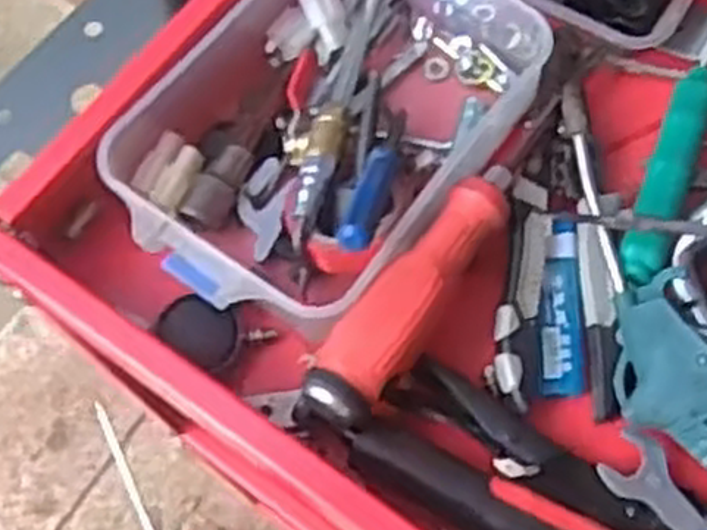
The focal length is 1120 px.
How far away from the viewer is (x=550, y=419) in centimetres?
45.9

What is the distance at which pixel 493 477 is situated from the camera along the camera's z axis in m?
0.438

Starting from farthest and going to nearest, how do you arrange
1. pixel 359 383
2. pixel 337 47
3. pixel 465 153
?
pixel 337 47 → pixel 465 153 → pixel 359 383

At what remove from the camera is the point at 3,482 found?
3.683 ft

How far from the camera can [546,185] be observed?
0.490 meters

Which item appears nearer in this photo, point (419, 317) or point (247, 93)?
point (419, 317)

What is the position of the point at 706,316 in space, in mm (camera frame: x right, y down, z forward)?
(149, 22, 465)

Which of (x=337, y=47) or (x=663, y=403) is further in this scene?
(x=337, y=47)

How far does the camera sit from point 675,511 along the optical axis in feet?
1.433

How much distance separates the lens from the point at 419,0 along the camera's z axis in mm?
529

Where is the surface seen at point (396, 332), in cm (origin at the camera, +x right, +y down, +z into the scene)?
(1.7, 2.6, 43.0)

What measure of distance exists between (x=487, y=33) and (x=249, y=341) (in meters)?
0.184

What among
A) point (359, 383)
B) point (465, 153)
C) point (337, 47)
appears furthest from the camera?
point (337, 47)

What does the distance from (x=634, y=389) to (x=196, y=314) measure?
0.181 m

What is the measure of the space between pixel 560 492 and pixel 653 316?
0.258ft

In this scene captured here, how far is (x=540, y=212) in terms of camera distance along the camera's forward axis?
47.0 centimetres

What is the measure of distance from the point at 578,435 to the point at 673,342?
54 mm

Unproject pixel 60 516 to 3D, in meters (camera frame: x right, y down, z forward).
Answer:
(-0.271, 0.234, 1.108)

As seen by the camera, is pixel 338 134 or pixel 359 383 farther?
pixel 338 134

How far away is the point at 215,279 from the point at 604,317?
0.161m

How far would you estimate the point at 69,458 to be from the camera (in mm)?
1123

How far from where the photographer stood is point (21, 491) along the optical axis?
112.0cm

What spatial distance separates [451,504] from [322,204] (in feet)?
0.438
